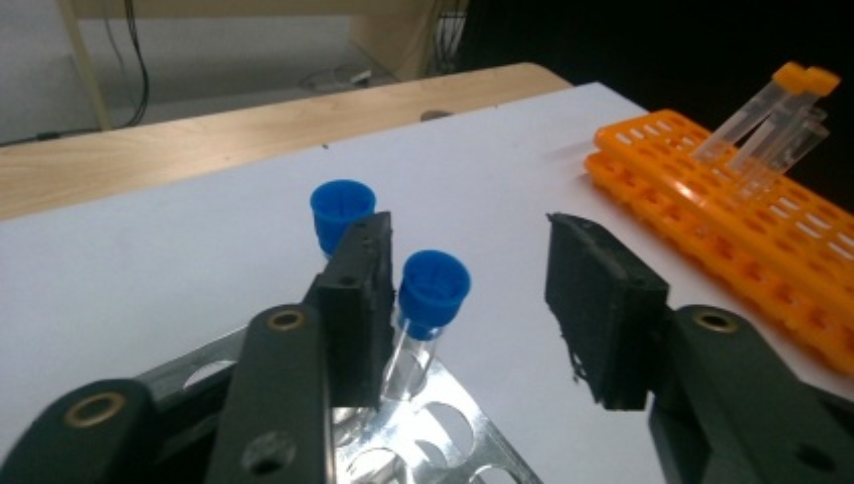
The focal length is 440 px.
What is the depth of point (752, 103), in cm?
31.4
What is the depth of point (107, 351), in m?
0.195
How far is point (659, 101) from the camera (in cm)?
108.1
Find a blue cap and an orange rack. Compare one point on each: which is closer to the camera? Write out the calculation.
Blue cap: at (438, 281), depth: about 9.1 cm
Orange rack: at (770, 240), depth: about 28.9 cm
Compare the depths: 9.1 < 28.9
Closer: blue cap
